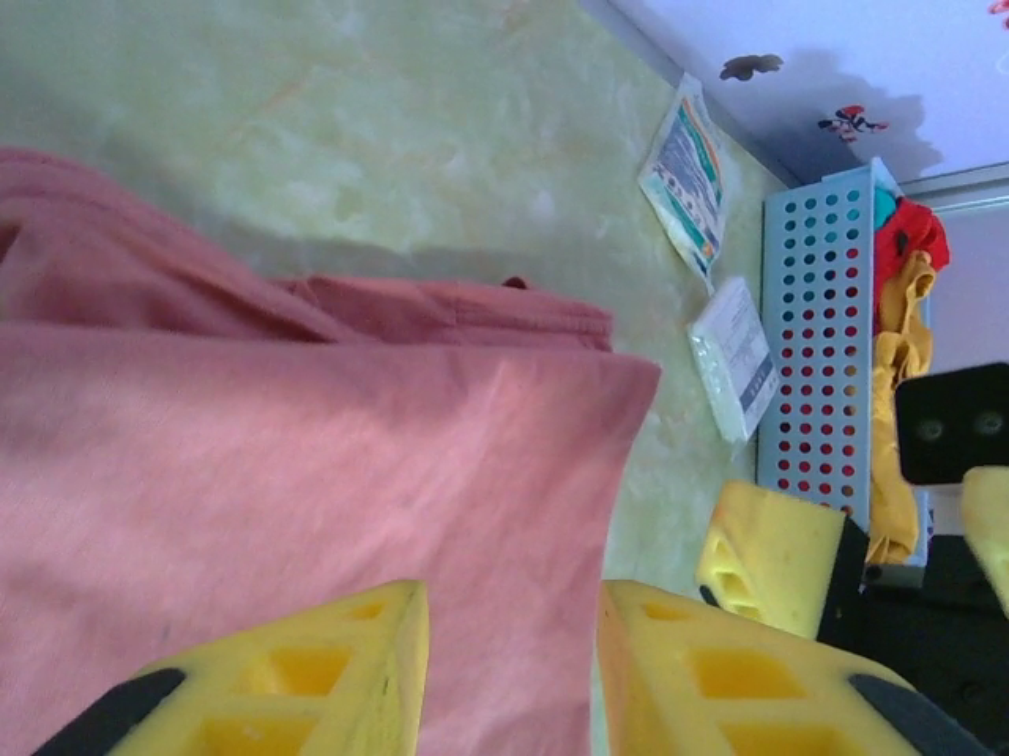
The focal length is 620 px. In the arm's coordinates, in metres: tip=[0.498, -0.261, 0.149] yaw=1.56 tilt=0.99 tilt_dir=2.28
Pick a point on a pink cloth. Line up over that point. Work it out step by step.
Pink cloth: pixel (240, 449)
Spot straight below the gripper: (258, 513)
Error right in the picture ≈ -0.009 m
Error up in the picture ≈ 0.016 m
Picture right, in the arm's axes = (cos(yaw), sin(yaw)) = (cos(1.56), sin(1.56)) = (0.011, 1.000)
Picture up, in the arm's axes = (-sin(yaw), cos(yaw)) = (-1.000, 0.011)
Move = error right × picture right + error up × picture up = -0.009 × (0.011, 1.000) + 0.016 × (-1.000, 0.011) = (-0.016, -0.009) m
Target = tip + move = (0.498, -0.261) + (-0.016, -0.009) = (0.482, -0.270) m
Distance to move = √((-0.016)² + (-0.009)²) = 0.018 m
Already lined up (within 0.02 m)? 0.018 < 0.02, so yes
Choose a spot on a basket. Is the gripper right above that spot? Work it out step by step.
Basket: pixel (814, 437)
Spot straight below the gripper: (258, 513)
Error right in the picture ≈ 0.429 m
Error up in the picture ≈ 0.017 m
Picture right, in the arm's axes = (cos(yaw), sin(yaw)) = (cos(1.56), sin(1.56)) = (0.011, 1.000)
Picture up, in the arm's axes = (-sin(yaw), cos(yaw)) = (-1.000, 0.011)
Move = error right × picture right + error up × picture up = 0.429 × (0.011, 1.000) + 0.017 × (-1.000, 0.011) = (-0.012, 0.429) m
Target = tip + move = (0.498, -0.261) + (-0.012, 0.429) = (0.486, 0.168) m
Distance to move = √((-0.012)² + 0.429²) = 0.429 m
Lined up (within 0.02 m)? 0.429 ≥ 0.02, so no
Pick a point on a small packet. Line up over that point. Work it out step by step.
Small packet: pixel (730, 347)
Spot straight below the gripper: (258, 513)
Error right in the picture ≈ 0.330 m
Error up in the picture ≈ 0.077 m
Picture right, in the arm's axes = (cos(yaw), sin(yaw)) = (cos(1.56), sin(1.56)) = (0.011, 1.000)
Picture up, in the arm's axes = (-sin(yaw), cos(yaw)) = (-1.000, 0.011)
Move = error right × picture right + error up × picture up = 0.330 × (0.011, 1.000) + 0.077 × (-1.000, 0.011) = (-0.073, 0.331) m
Target = tip + move = (0.498, -0.261) + (-0.073, 0.331) = (0.425, 0.070) m
Distance to move = √((-0.073)² + 0.331²) = 0.339 m
Already lined up (within 0.02 m)? 0.339 ≥ 0.02, so no
